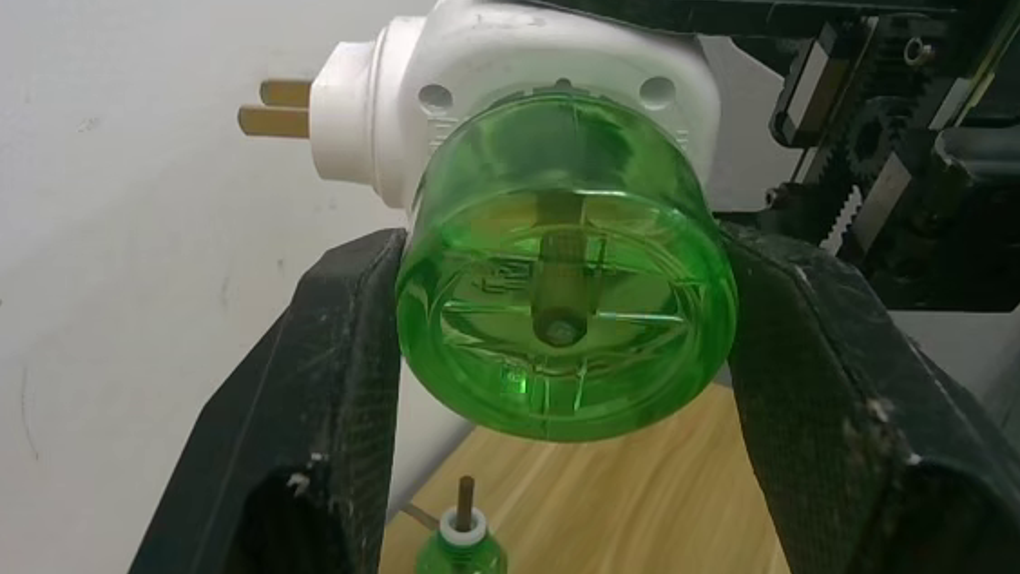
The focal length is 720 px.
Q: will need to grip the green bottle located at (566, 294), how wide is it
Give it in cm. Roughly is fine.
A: 4 cm
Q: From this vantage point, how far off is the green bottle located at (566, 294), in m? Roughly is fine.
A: 0.08 m
